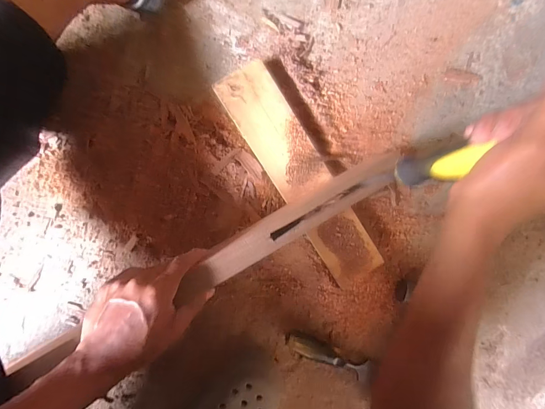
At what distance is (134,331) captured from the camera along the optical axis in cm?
31.4

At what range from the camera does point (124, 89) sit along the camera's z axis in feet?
1.528

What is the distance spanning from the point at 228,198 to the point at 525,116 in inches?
14.89

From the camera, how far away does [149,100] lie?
0.469 m

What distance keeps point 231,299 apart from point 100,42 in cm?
42.2

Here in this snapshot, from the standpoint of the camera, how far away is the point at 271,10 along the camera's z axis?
480 millimetres

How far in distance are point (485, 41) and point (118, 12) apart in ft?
1.931

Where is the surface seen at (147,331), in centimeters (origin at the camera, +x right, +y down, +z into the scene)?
(-12.0, 12.5, 31.5)

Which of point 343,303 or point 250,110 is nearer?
point 250,110

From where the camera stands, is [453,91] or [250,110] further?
[453,91]

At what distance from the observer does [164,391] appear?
1.575 ft

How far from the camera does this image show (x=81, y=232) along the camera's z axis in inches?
18.84

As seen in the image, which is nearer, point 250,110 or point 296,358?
point 250,110

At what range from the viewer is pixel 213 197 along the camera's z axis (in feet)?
1.569

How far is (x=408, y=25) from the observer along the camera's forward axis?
1.615ft

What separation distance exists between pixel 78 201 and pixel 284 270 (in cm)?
31.8

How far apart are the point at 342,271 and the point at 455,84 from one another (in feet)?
1.218

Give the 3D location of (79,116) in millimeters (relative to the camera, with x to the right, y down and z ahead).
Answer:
(-265, -122, 458)

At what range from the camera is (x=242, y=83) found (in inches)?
17.85

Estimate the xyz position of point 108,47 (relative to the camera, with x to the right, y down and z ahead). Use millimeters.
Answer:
(-232, -225, 467)

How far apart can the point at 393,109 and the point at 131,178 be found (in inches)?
16.52
